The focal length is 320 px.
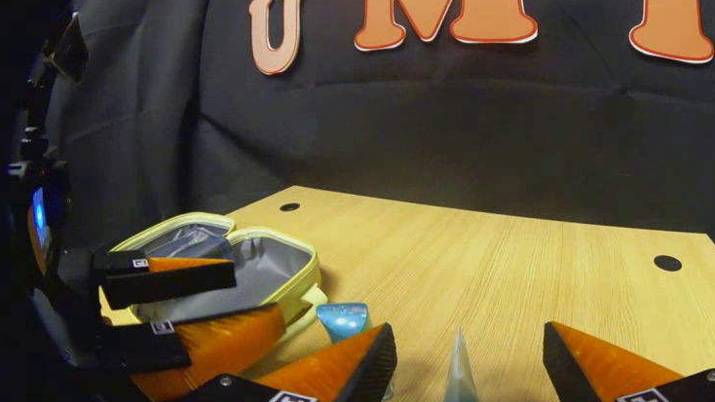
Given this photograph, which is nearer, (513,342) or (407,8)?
(513,342)

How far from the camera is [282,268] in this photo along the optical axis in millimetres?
482

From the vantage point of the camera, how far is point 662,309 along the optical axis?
258 millimetres

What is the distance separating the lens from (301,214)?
2.474 feet

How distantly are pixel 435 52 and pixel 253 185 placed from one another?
63.2 centimetres

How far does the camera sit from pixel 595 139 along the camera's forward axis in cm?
42.9

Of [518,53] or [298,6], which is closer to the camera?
[518,53]

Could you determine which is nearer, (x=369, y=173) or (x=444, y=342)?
(x=444, y=342)

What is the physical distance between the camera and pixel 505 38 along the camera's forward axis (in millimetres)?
432

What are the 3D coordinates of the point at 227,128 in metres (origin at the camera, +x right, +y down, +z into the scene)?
(-0.385, -0.226, 0.846)

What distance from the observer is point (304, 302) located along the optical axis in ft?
1.31

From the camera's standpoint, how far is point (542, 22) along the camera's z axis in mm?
388

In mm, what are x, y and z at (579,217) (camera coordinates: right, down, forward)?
(422, 33, 512)

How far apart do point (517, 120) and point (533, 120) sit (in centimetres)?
2.8

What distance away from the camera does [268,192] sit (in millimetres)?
913

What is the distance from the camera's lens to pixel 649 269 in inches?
13.35

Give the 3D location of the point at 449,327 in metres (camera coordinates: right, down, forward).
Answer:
(0.104, 0.175, 0.351)

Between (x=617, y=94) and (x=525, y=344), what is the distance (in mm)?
463

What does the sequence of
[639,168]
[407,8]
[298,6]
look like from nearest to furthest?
[639,168] < [407,8] < [298,6]

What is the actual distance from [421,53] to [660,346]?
64.7 cm

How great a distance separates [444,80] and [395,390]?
1.800ft

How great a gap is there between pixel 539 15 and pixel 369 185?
1.794 feet

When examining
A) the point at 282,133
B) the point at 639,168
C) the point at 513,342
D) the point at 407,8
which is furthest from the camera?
the point at 282,133
